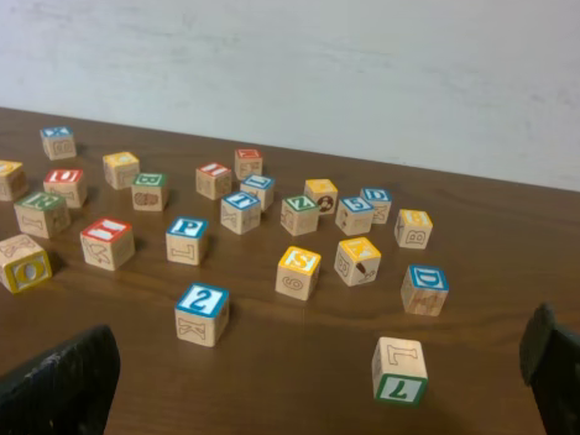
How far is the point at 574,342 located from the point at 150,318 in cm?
29.4

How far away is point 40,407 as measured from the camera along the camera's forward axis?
0.231 ft

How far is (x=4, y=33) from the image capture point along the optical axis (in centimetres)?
57.7

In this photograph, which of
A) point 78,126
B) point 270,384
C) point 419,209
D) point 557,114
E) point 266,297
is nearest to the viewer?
point 270,384

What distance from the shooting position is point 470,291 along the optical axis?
0.376 meters

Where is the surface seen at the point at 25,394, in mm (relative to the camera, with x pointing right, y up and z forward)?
(-44, -30, 70)

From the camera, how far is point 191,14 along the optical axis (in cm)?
53.6

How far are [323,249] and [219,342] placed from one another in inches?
5.99

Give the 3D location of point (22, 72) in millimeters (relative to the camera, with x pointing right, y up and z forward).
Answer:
(-385, 210, 601)

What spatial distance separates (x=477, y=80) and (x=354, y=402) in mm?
466

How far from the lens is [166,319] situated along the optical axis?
0.315 m

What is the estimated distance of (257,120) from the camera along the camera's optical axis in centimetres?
60.0

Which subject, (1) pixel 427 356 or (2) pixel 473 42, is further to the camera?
(2) pixel 473 42

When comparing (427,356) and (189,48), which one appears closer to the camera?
(427,356)

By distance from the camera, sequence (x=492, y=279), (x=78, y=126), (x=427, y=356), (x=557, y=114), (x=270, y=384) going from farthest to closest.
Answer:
(x=78, y=126) > (x=557, y=114) > (x=492, y=279) > (x=427, y=356) > (x=270, y=384)

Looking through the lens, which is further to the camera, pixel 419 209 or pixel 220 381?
pixel 419 209

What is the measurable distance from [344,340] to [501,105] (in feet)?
1.420

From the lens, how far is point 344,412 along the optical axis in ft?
0.857

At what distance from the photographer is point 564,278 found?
405mm

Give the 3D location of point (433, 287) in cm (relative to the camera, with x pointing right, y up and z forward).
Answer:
(11.9, -5.8, 32.6)

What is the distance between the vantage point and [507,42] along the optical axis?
507 mm

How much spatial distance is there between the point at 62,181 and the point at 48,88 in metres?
0.283

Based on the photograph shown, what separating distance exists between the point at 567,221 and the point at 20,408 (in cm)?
60.9
